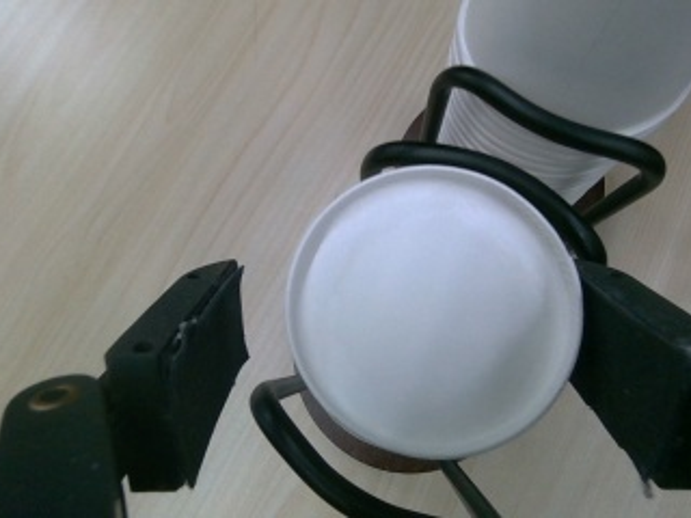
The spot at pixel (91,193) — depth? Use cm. 26.2cm
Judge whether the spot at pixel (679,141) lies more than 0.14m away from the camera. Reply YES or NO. YES
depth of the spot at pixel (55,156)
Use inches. 10.6in
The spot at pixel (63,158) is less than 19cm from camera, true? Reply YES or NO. NO
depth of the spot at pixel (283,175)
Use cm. 25.8cm
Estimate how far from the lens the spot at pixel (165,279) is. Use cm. 24.8cm
